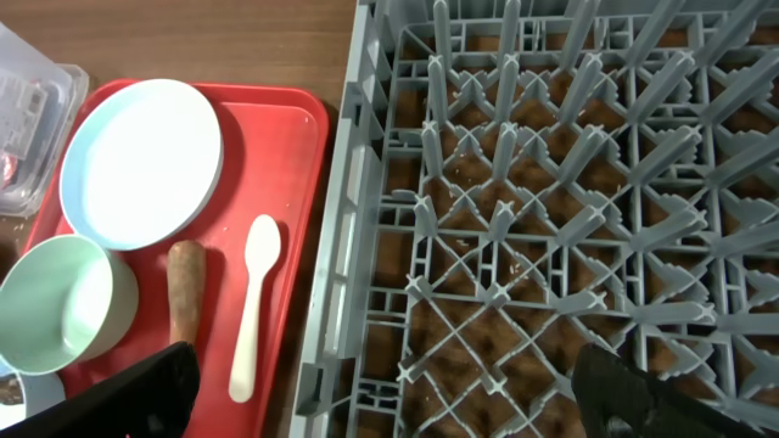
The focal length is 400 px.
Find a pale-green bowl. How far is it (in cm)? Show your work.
Location: (61, 305)
Endpoints: (69, 235), (69, 364)
Apparent span = 364 - 235 = 129 px
Physical span ~ 12.0 cm
Distance = focal length * physical span / apparent span = 400 * 12.0 / 129 = 37.2 cm
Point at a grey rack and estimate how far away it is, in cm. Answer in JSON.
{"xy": [548, 219], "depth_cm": 31.0}
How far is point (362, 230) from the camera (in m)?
0.304
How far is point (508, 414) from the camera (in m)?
0.287
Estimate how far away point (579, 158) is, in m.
0.278
